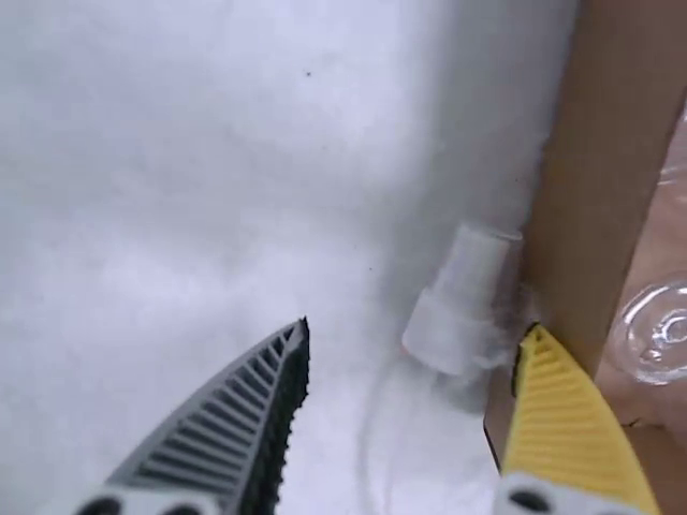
The box wall at pixel (x=601, y=161) appears at a camera distance of 4.1 in.
Point (x=433, y=31) is at a depth of 4.7 in.
Looking through the camera, point (x=301, y=173) is about 5.2 in away.
